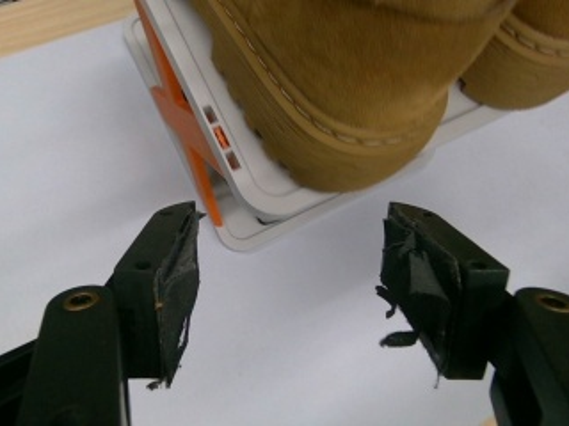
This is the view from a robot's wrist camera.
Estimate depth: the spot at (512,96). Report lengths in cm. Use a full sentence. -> The spot at (512,96) has a depth from the camera of 21.6 cm.
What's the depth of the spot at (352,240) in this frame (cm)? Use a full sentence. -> From the lens, the spot at (352,240) is about 37.8 cm away.
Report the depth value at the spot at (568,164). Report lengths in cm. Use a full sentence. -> Seen from the camera, the spot at (568,164) lies at a depth of 45.2 cm.
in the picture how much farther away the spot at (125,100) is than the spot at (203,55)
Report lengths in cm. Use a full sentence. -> How much farther the spot at (125,100) is than the spot at (203,55) from the camera: 16.5 cm.
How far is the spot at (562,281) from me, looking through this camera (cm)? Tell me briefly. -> The spot at (562,281) is at a depth of 41.9 cm.
